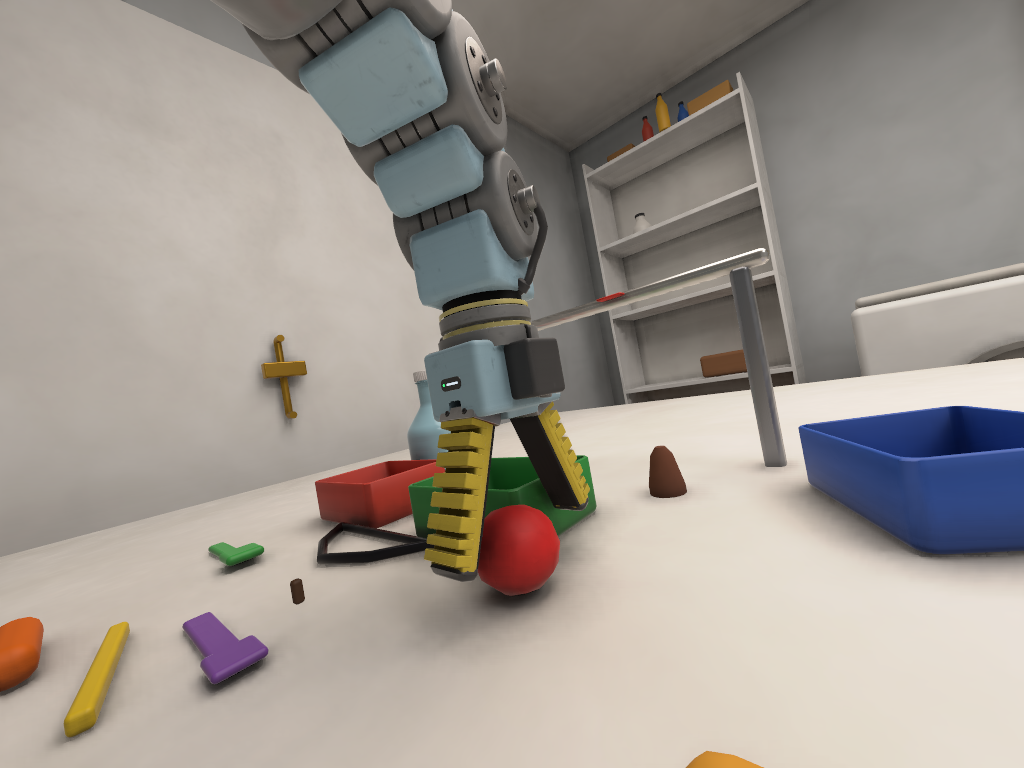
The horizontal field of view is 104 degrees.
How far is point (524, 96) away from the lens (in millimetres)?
2539

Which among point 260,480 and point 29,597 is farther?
point 260,480

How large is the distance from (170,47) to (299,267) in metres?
0.733

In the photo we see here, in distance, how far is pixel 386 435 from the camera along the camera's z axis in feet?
5.329

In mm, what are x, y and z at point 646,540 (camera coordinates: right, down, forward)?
(103, 120, 307)

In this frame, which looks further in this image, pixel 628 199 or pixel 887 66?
pixel 628 199

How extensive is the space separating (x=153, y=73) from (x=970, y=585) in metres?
1.972

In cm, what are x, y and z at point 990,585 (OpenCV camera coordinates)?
(22.8, 9.6, 19.0)

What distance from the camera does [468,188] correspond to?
0.236 meters

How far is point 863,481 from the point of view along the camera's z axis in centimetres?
26.7

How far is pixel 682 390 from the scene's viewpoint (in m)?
2.716

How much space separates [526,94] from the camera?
2.524 m

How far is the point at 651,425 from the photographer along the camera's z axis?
0.898 m

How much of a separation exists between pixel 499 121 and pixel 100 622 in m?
0.503

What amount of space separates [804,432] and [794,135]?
280.3 cm

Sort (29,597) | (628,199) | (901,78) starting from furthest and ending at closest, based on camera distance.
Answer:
(628,199) > (901,78) > (29,597)

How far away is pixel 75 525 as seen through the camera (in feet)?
3.200

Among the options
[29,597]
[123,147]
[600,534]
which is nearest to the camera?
[600,534]

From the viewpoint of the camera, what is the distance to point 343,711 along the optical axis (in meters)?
0.183

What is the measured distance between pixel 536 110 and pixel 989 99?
7.417 feet

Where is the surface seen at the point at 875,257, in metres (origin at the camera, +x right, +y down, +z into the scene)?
(1.938, -0.674, 2.129)

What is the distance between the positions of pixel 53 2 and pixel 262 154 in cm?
53.5

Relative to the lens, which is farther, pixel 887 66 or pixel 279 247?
pixel 887 66
